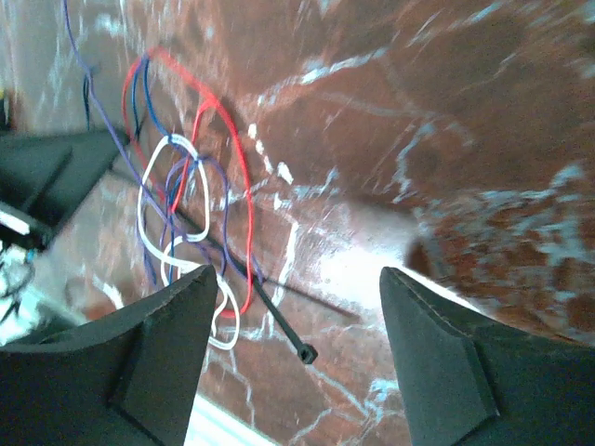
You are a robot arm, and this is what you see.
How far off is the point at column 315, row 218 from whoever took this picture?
The depth is 18.2 cm.
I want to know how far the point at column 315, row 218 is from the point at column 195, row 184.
Just about 9.8 cm.
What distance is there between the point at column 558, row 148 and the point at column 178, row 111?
Around 20.4 cm, point to point.
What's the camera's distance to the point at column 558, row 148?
Estimated at 11.3 cm.
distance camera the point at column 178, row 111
It's 23.1 cm away.
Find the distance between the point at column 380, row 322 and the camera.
Depth: 17.3 cm.
